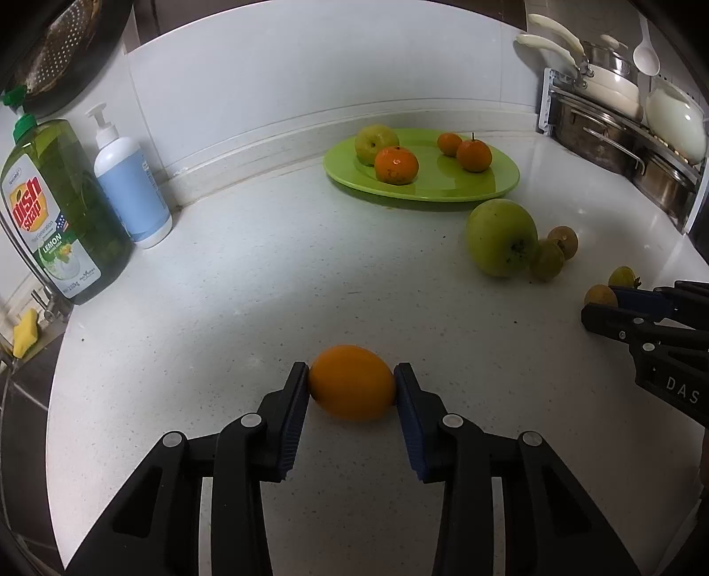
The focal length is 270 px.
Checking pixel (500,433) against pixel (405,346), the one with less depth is pixel (500,433).
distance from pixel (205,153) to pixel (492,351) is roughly 0.381m
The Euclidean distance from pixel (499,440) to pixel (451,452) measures 0.018m.
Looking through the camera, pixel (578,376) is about 0.112m away.
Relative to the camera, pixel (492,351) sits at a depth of 0.134m.
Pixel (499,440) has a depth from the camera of 0.067m.
